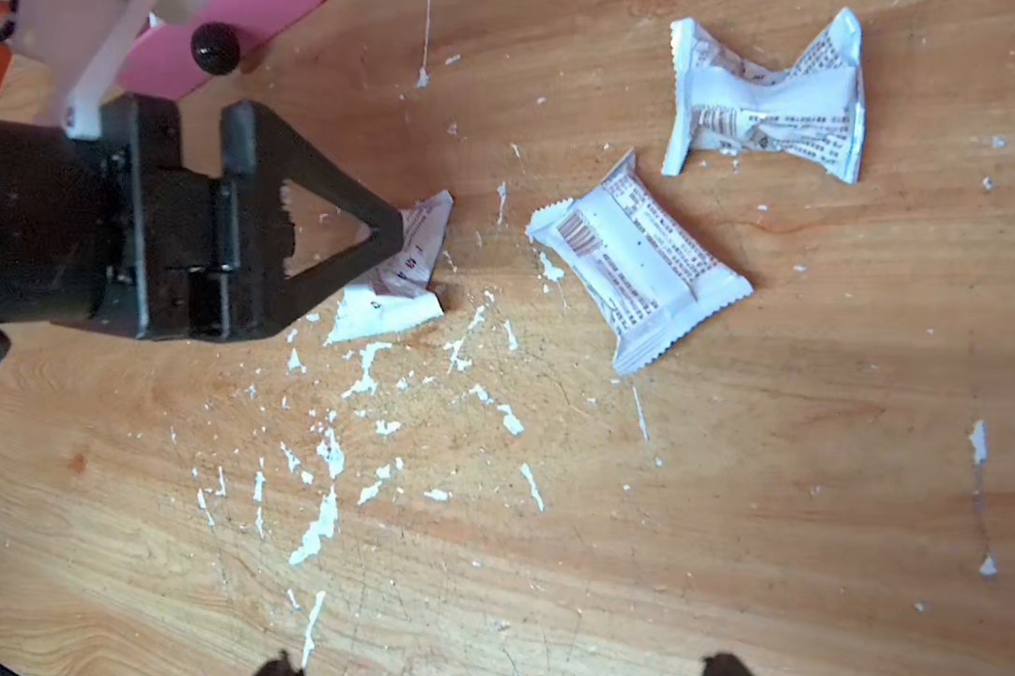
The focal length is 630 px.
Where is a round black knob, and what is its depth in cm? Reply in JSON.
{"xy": [213, 39], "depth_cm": 41.2}
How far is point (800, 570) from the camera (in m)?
0.203
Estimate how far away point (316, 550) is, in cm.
29.2
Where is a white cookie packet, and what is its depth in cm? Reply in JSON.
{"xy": [652, 279], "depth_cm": 23.4}
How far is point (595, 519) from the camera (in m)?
0.237
